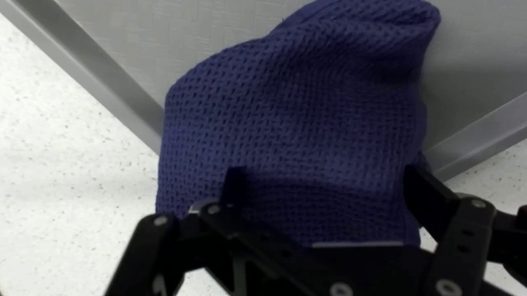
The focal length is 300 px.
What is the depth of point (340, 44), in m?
0.14
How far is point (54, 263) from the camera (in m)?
0.27
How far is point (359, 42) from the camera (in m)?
0.14
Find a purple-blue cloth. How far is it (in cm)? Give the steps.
Position in the image: (297, 107)
Endpoints: (165, 104), (425, 128)
Size in pixels = sqrt((425 - 165)^2 + (128 - 104)^2) = 261 px
Real size: about 13.7 cm
Depth = focal length * real size / size in pixels = 300 * 13.7 / 261 = 15.7 cm
